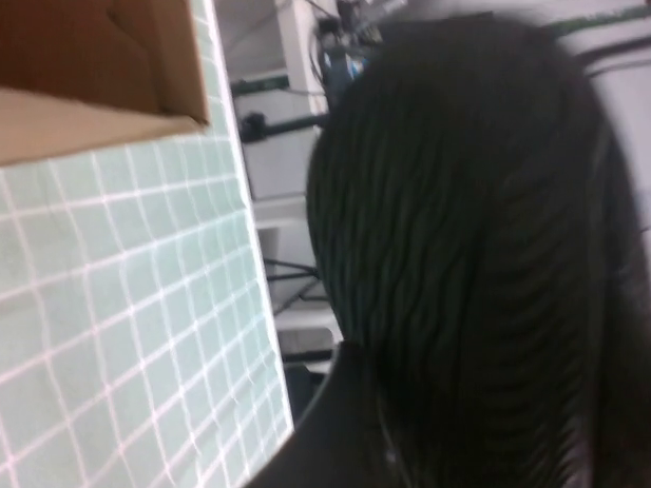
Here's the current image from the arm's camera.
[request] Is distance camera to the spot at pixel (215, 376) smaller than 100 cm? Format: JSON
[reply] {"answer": true}
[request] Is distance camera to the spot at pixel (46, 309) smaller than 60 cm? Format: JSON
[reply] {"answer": true}
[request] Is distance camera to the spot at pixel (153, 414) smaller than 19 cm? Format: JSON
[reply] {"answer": false}
